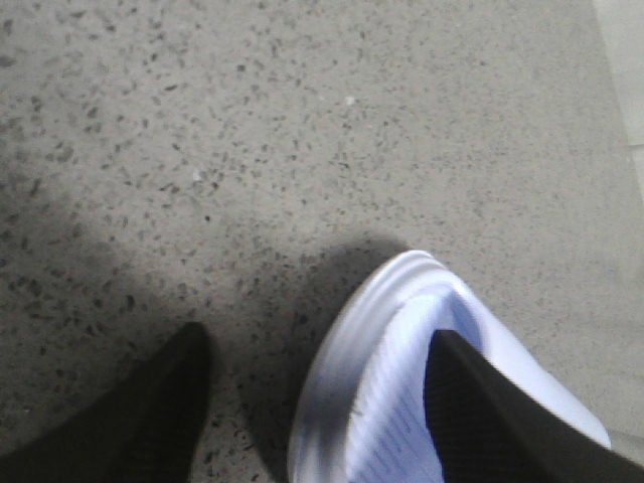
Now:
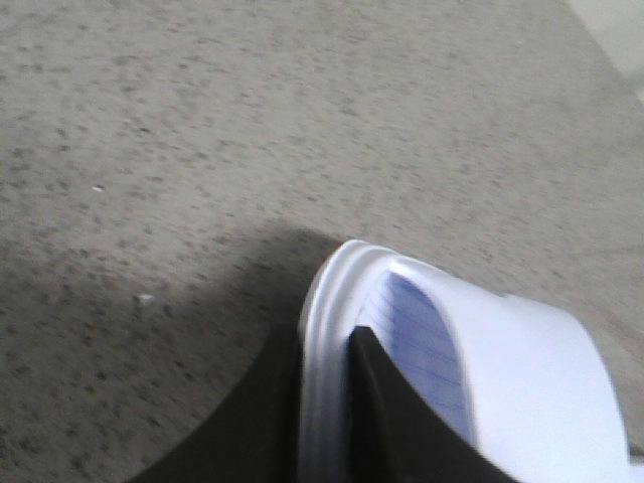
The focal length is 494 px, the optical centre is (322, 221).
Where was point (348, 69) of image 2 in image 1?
[491, 178]
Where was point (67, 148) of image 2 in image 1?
[299, 159]
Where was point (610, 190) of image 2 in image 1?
[628, 369]
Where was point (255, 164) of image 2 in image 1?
[408, 230]
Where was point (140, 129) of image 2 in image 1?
[348, 165]
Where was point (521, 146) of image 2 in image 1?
[582, 300]
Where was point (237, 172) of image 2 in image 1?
[395, 231]
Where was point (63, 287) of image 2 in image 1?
[255, 277]
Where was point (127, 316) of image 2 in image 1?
[284, 324]
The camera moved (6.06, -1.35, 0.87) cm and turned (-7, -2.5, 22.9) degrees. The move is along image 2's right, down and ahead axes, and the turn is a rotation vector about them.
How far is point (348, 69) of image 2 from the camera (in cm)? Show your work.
Match in image 1: (491, 178)
Lens distortion: small
With the camera's turn undone = (491, 178) rotated by (7, 2.5, -22.9) degrees = (476, 47)
Shift in x = 476 − 348 = 128 px
Pixels from centre = 476 − 322 = 154 px
Depth = (focal length × move right − pixels from centre × move ahead) / shift = (494 × 6.06 − 154 × 0.87) / 128 = (2993.64 − 133.98) / 128 = 2859.66 / 128 = 22.3 cm
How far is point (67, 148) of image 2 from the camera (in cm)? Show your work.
Match in image 1: (299, 159)
Lens distortion: small
With the camera's turn undone = (299, 159) rotated by (7, 2.5, -22.9) degrees = (285, 108)
Shift in x = 285 − 67 = 218 px
Pixels from centre = 285 − 322 = -37 px
Depth = (focal length × move right − pixels from centre × move ahead) / shift = (494 × 6.06 − (-37) × 0.87) / 218 = (2993.64 − (-32.19)) / 218 = 3025.83 / 218 = 13.9 cm
